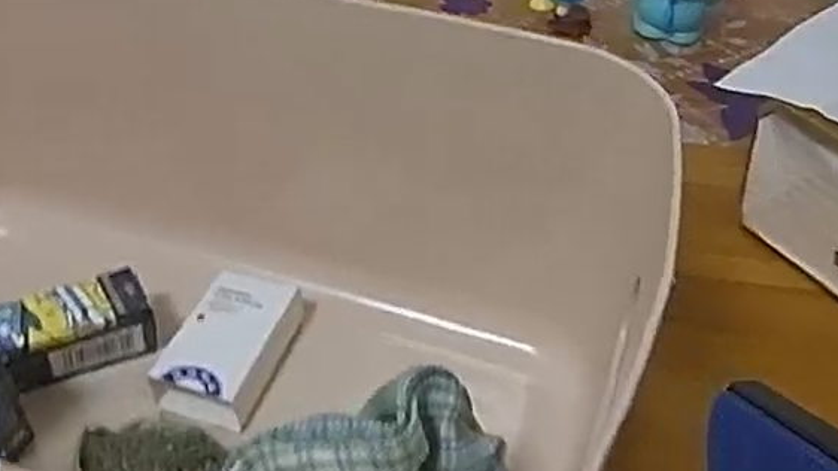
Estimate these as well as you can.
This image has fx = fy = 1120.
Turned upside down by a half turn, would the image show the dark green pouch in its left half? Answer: no
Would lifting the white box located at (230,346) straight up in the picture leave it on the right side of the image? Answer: no
